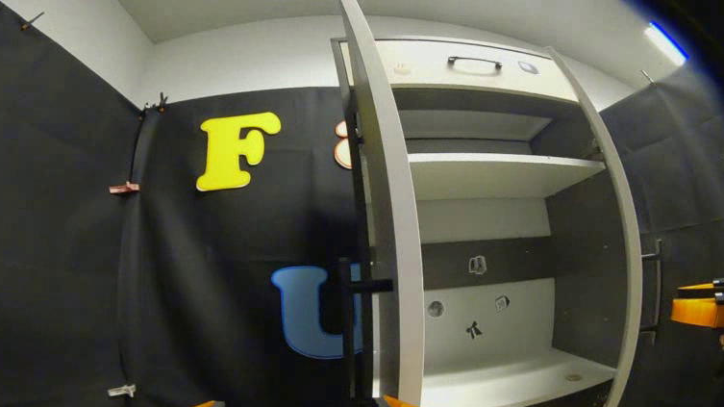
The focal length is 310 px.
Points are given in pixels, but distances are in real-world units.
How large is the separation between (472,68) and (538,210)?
447 mm

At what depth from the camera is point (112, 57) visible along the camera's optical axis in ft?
3.550

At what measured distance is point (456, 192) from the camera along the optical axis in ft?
2.274

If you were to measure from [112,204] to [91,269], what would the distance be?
8.47 inches

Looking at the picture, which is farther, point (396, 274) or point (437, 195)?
point (437, 195)

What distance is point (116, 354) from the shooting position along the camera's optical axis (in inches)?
18.78

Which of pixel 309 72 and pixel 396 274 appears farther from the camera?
pixel 309 72

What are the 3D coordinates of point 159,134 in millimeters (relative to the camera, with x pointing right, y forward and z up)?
(-631, 825, 290)

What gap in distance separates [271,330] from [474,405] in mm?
591

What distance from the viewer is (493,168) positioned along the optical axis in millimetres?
535

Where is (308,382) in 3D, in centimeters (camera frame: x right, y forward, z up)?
(-13.3, 73.5, -58.0)

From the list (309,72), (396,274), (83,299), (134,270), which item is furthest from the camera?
(309,72)

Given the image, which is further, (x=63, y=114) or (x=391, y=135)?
(x=63, y=114)

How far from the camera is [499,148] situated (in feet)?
2.523

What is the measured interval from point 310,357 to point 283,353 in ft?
0.262

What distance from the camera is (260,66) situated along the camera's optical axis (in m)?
1.294

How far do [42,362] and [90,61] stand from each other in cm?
151.5

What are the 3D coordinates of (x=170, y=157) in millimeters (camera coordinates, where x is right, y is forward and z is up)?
(-570, 809, 188)

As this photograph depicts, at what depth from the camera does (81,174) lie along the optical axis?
0.506 metres

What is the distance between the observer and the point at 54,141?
0.415 m

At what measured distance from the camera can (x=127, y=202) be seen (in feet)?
2.215

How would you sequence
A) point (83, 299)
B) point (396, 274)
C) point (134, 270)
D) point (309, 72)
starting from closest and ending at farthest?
point (396, 274) → point (83, 299) → point (134, 270) → point (309, 72)

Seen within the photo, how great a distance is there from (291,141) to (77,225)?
2.276 feet
